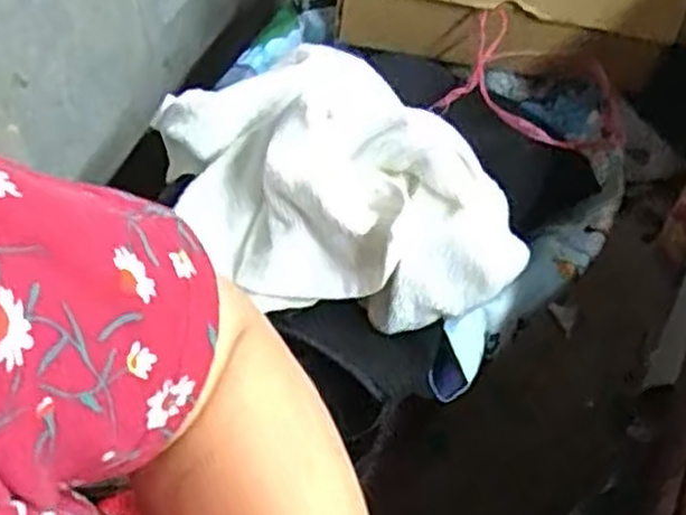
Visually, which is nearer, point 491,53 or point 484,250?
point 484,250

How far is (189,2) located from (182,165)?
0.587 ft

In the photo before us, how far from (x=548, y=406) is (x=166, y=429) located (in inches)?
35.83

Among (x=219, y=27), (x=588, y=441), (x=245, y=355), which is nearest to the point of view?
(x=245, y=355)

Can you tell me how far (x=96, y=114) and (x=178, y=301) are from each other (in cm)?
45.6

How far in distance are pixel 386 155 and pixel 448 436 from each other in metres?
0.69

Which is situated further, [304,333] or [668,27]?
[668,27]

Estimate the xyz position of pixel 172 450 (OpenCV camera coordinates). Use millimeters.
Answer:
(-61, 69, 296)

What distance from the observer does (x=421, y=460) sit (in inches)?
43.34

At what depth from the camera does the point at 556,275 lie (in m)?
0.59

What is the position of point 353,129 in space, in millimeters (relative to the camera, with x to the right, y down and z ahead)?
(6, -80, 519)

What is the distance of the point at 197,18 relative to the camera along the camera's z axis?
0.73m

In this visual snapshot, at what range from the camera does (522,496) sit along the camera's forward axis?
1.06m

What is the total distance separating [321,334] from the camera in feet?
1.68

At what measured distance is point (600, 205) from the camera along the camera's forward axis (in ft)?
2.10

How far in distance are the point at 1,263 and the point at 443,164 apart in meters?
0.32

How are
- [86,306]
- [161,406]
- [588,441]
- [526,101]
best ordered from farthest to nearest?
[588,441] → [526,101] → [161,406] → [86,306]

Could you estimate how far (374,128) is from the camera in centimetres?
50.9

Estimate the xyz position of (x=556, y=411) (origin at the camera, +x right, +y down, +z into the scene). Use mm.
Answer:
(284, 205, 1101)

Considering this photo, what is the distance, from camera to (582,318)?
3.705ft

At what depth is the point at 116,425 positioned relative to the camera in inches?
9.69

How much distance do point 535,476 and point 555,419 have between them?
0.08 metres

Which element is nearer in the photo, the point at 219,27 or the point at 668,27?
the point at 668,27
